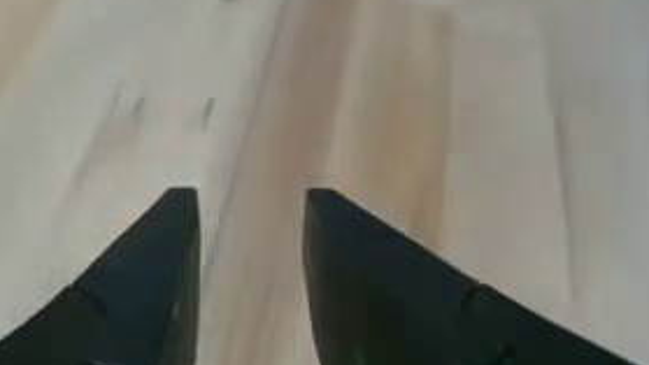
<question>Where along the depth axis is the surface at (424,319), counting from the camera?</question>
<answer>7.2 centimeters</answer>
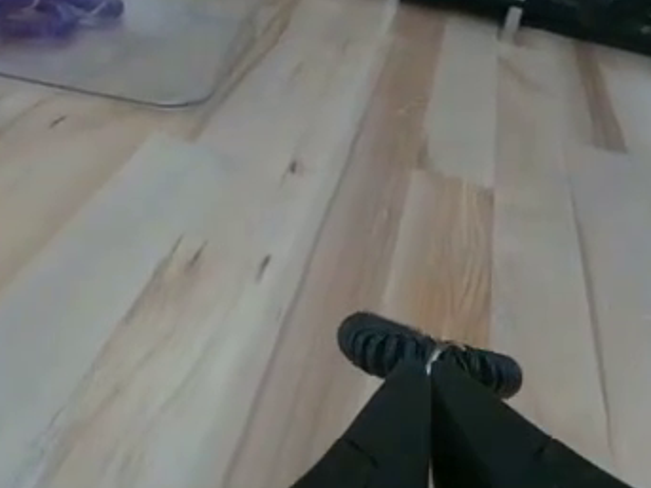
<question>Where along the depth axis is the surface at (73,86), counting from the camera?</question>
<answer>34.7 centimeters</answer>
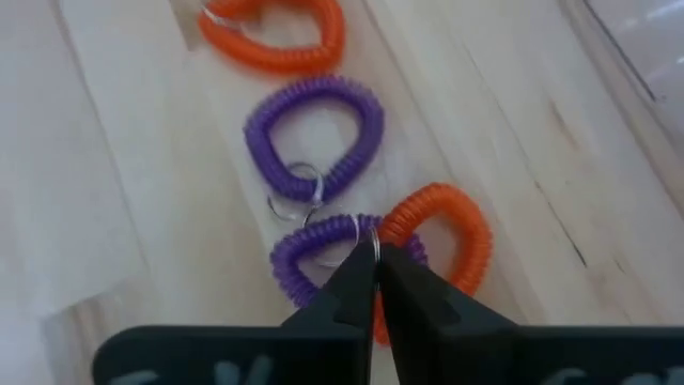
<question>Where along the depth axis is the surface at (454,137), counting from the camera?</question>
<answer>13.9 centimeters</answer>
